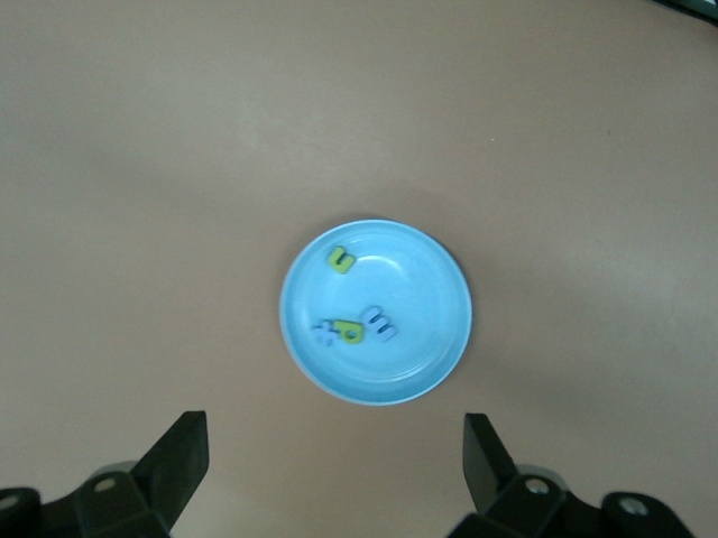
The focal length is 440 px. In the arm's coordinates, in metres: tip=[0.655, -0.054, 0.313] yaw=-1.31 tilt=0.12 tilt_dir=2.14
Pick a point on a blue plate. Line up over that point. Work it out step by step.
Blue plate: at (376, 312)
Going straight down, the gripper lands at: (386, 295)
Offset right in the picture ≈ -0.011 m
Offset up in the picture ≈ -0.017 m
Picture right, in the arm's axes = (cos(yaw), sin(yaw)) = (cos(-1.31), sin(-1.31)) = (0.258, -0.966)
Picture up, in the arm's axes = (-sin(yaw), cos(yaw)) = (0.966, 0.258)
Move = offset right · picture right + offset up · picture up = -0.011 · (0.258, -0.966) + (-0.017) · (0.966, 0.258) = (-0.019, 0.006) m
Goal = tip + move = (0.655, -0.054) + (-0.019, 0.006) = (0.636, -0.048) m
Length of the move = √((-0.019)² + 0.006²) = 0.01992 m
Lined up before moving (within 0.02 m)? 0.01992 < 0.02, so yes
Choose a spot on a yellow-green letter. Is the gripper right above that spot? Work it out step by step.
Yellow-green letter: at (341, 262)
Going straight down, the gripper lands at: (386, 295)
Offset right in the picture ≈ -0.047 m
Offset up in the picture ≈ 0.037 m
Picture right, in the arm's axes = (cos(yaw), sin(yaw)) = (cos(-1.31), sin(-1.31)) = (0.258, -0.966)
Picture up, in the arm's axes = (-sin(yaw), cos(yaw)) = (0.966, 0.258)
Move = offset right · picture right + offset up · picture up = -0.047 · (0.258, -0.966) + 0.037 · (0.966, 0.258) = (0.024, 0.055) m
Goal = tip + move = (0.655, -0.054) + (0.024, 0.055) = (0.679, 0.001) m
Length of the move = √(0.024² + 0.055²) = 0.060 m
Lined up (within 0.02 m)? 0.060 ≥ 0.02, so no
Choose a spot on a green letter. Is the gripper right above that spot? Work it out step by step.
Green letter: at (352, 333)
Going straight down, the gripper lands at: (386, 295)
Offset right in the picture ≈ -0.038 m
Offset up in the picture ≈ -0.042 m
Picture right, in the arm's axes = (cos(yaw), sin(yaw)) = (cos(-1.31), sin(-1.31)) = (0.258, -0.966)
Picture up, in the arm's axes = (-sin(yaw), cos(yaw)) = (0.966, 0.258)
Move = offset right · picture right + offset up · picture up = -0.038 · (0.258, -0.966) + (-0.042) · (0.966, 0.258) = (-0.050, 0.026) m
Goal = tip + move = (0.655, -0.054) + (-0.050, 0.026) = (0.605, -0.028) m
Length of the move = √((-0.050)² + 0.026²) = 0.056 m
Lined up (within 0.02 m)? 0.056 ≥ 0.02, so no
